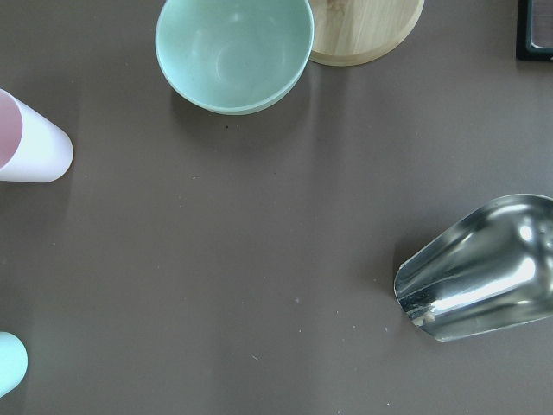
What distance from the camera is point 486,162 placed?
1.154ft

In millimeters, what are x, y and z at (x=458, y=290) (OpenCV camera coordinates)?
(139, 65, 307)

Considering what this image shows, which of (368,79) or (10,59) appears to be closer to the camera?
(368,79)

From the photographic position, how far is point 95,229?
38.6cm

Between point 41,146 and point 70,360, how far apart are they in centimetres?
19.9

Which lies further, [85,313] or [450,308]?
[85,313]

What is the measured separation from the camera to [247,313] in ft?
1.19

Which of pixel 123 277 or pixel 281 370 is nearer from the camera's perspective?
pixel 281 370

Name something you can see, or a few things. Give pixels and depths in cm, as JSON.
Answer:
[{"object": "green bowl", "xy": [234, 53], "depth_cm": 37.8}, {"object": "metal scoop", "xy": [479, 271], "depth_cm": 29.9}]

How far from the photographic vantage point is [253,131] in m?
0.38

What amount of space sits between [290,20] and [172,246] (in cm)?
23.2

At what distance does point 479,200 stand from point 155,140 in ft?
1.00

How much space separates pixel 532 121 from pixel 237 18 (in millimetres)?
282

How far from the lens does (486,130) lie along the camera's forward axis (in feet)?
1.16

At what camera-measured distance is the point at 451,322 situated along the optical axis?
0.32m

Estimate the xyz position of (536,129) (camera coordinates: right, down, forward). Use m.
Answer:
(0.227, -0.068, 0.350)

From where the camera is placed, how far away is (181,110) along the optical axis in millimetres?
389

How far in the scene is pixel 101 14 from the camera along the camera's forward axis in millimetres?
410
